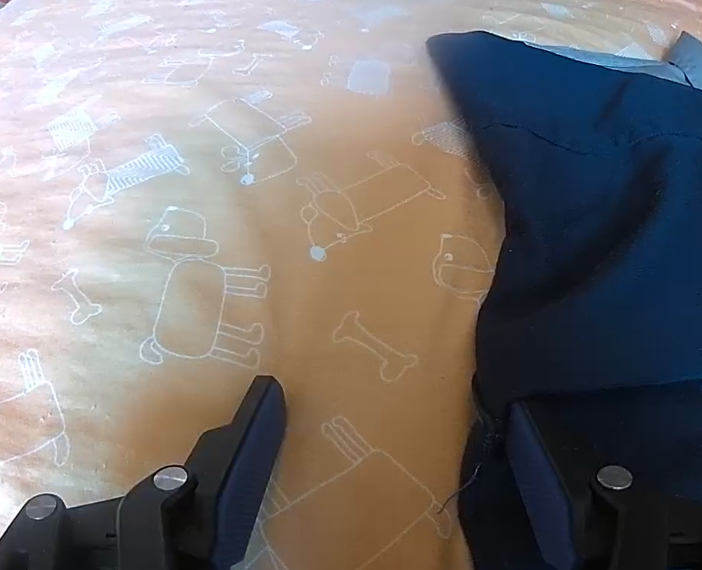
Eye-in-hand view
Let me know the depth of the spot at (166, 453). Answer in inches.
4.5

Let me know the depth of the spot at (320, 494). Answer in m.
0.110

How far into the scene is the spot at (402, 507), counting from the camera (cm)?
10.8

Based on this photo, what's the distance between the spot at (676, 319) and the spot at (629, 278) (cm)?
2.1

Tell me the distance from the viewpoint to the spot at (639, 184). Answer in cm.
15.8

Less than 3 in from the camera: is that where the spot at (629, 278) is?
no

